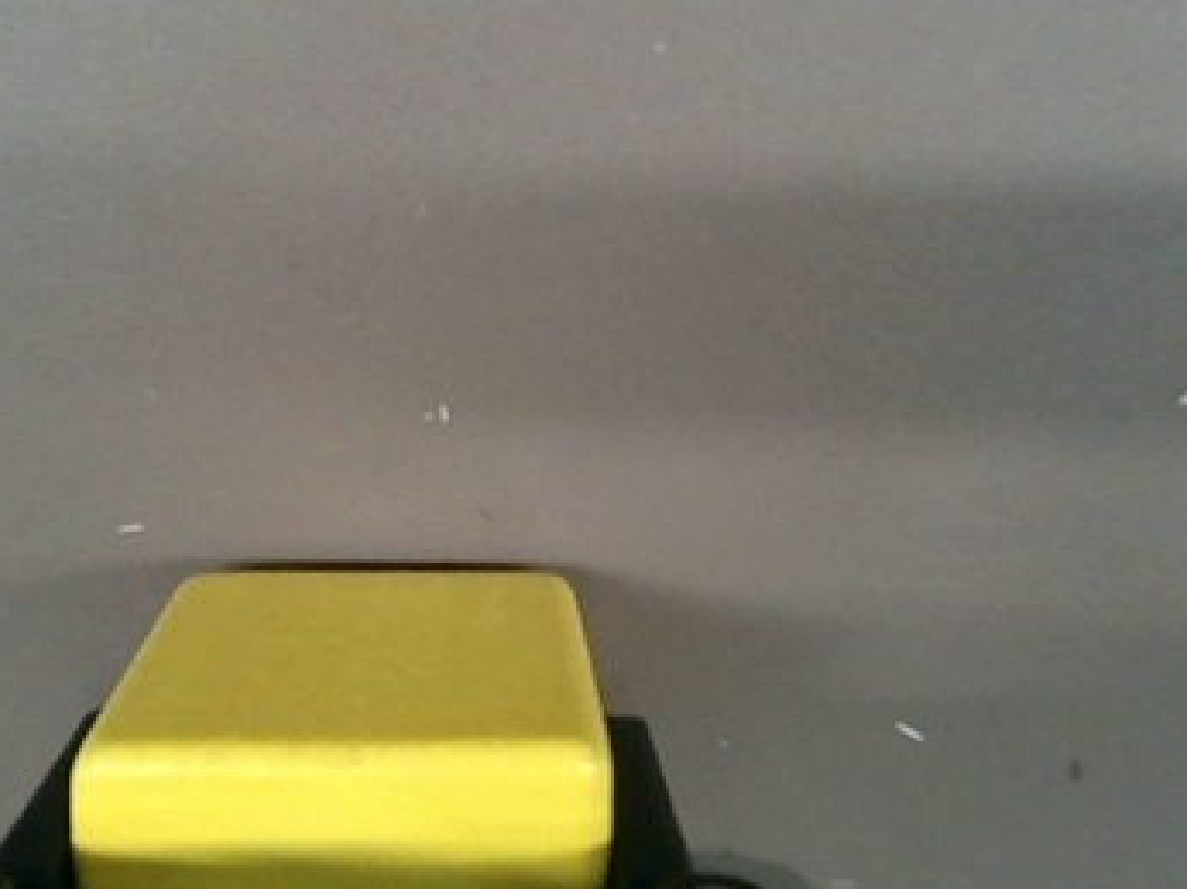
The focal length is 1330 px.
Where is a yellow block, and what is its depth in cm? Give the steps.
Position in the image: (341, 780)
Edges: (77, 847), (605, 847)
Apparent size = 605 - 77 = 528 px
Physical size ≈ 4.9 cm
Distance = focal length * physical size / apparent size = 1330 * 4.9 / 528 = 12.3 cm
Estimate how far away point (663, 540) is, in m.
0.170
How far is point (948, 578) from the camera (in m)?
0.169
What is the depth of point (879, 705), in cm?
17.3
